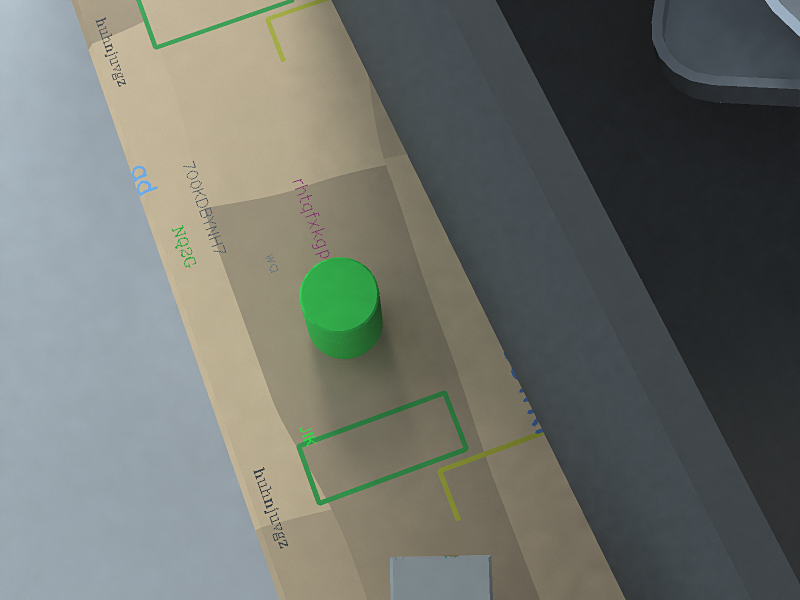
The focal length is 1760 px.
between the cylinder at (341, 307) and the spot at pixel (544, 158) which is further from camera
the cylinder at (341, 307)
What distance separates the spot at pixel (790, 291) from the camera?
56.3 cm
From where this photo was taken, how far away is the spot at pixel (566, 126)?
58.0 cm
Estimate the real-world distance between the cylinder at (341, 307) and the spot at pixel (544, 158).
14.8 cm
